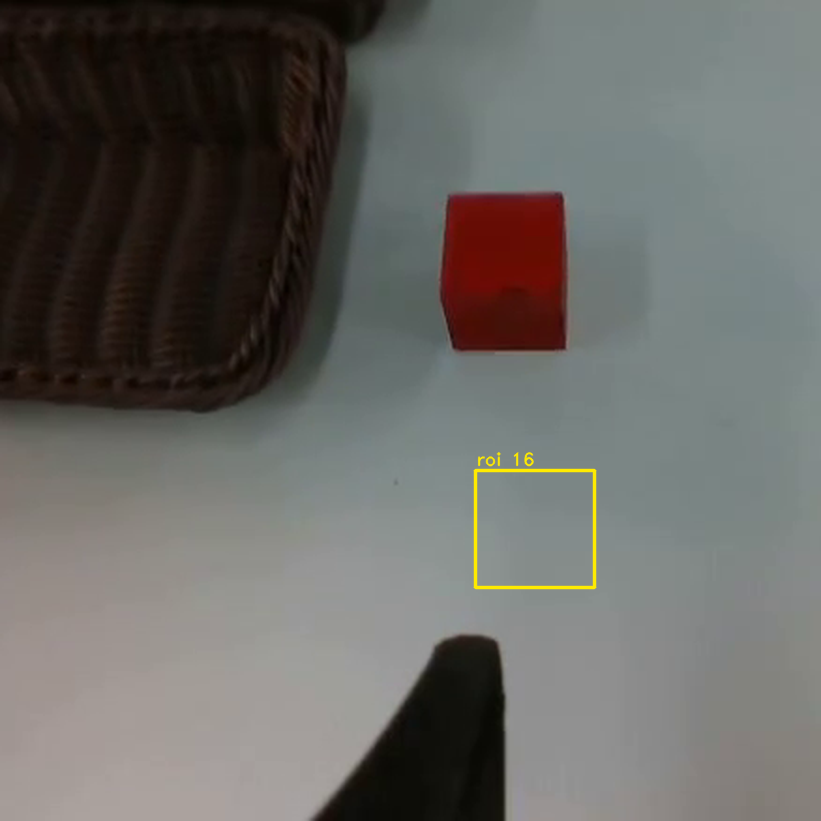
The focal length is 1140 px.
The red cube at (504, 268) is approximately 5 centimetres in width.
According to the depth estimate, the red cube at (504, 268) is 45 centimetres from the camera.
